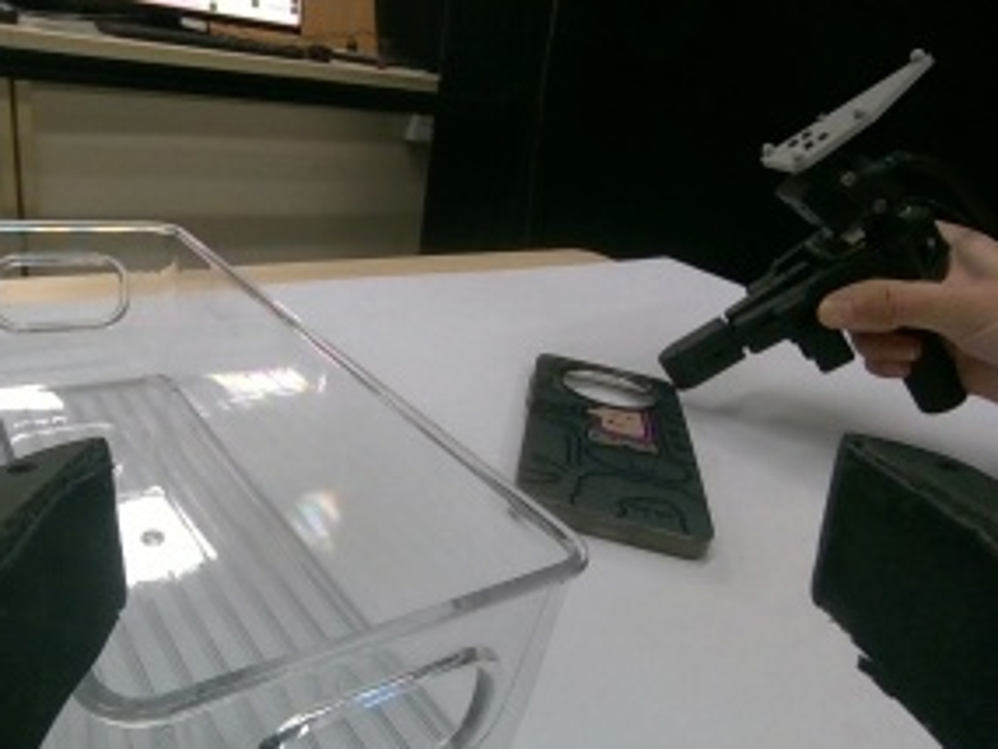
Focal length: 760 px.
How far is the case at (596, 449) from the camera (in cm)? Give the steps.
Actual span ≈ 7.9 cm
Edge pixels: (521, 431), (702, 476)
Apparent span = sqrt((702 - 521)^2 + (476 - 431)^2) = 187 px
Distance = focal length * actual span / apparent span = 760 * 7.9 / 187 = 32.1 cm
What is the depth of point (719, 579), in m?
0.28
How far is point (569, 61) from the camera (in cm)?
153.4
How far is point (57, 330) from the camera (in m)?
0.32
